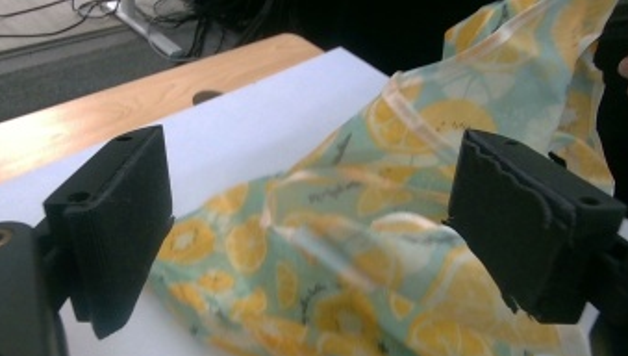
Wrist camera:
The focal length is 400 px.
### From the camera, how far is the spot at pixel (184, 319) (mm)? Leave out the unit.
275

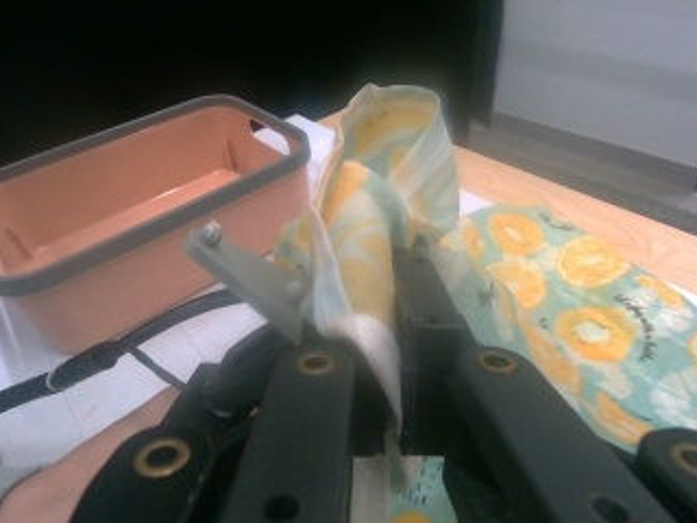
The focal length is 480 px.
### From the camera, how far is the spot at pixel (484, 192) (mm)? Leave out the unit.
504

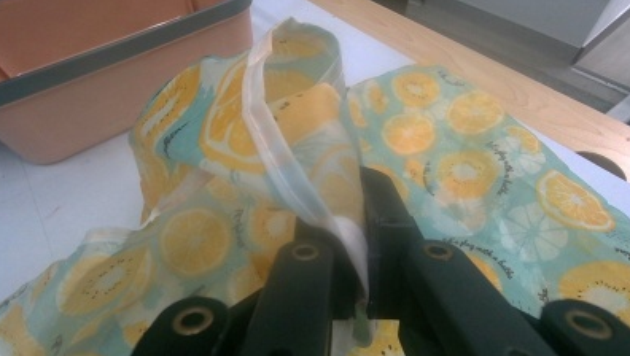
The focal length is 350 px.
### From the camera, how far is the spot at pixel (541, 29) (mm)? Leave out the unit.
1424

